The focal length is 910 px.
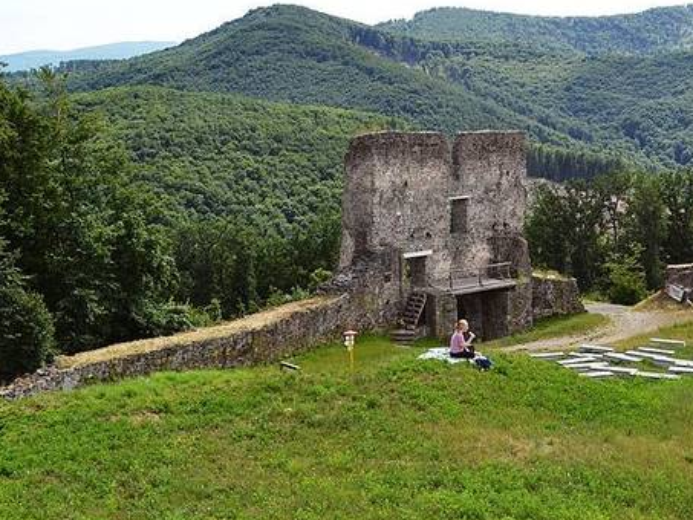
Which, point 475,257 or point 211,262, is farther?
point 211,262

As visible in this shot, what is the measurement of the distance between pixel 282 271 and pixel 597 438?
166 feet

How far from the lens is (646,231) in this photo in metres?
65.5

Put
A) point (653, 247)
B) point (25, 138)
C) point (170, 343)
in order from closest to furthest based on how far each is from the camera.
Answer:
point (170, 343), point (25, 138), point (653, 247)

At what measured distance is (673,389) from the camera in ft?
67.2

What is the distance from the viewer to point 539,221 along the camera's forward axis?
6911 centimetres

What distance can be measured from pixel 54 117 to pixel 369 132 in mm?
10797

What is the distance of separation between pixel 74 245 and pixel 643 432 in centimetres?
1706

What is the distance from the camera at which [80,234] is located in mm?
26847

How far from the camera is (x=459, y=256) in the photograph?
33701 mm

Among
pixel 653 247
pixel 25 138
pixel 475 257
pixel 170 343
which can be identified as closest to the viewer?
pixel 170 343

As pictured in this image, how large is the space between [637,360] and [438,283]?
1013cm

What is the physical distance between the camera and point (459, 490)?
13390 millimetres

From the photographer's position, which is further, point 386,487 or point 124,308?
point 124,308

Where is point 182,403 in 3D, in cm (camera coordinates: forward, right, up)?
(1738, -306, -268)

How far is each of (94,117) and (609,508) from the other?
25.5m

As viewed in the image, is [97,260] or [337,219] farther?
[337,219]

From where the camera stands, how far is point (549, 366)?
68.3ft

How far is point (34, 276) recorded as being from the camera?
77.4ft

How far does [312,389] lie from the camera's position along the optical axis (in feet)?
59.3

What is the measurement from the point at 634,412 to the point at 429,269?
593 inches

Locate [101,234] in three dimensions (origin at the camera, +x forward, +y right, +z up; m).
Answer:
(27.20, -7.17, 0.75)

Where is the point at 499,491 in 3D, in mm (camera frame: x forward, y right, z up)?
(13301, 2253, -3408)
